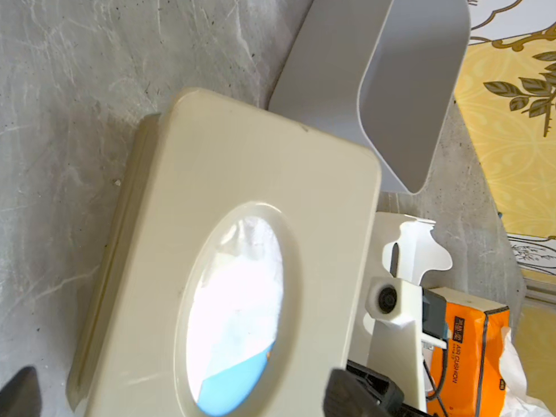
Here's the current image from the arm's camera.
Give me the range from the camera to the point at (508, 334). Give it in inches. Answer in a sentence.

The point at (508, 334) appears at a camera distance of 21.1in.

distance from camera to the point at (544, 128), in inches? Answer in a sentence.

The z-distance from the camera to the point at (544, 128) is 26.1in.

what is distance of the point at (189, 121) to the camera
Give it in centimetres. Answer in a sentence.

Seen from the camera, the point at (189, 121) lies at a depth of 15.8cm.

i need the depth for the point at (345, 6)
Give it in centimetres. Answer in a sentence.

The estimated depth of the point at (345, 6) from the camera is 32.7cm.

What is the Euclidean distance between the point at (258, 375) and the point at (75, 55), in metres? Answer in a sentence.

The point at (258, 375) and the point at (75, 55) sit about 0.196m from each other.

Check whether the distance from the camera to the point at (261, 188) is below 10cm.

No

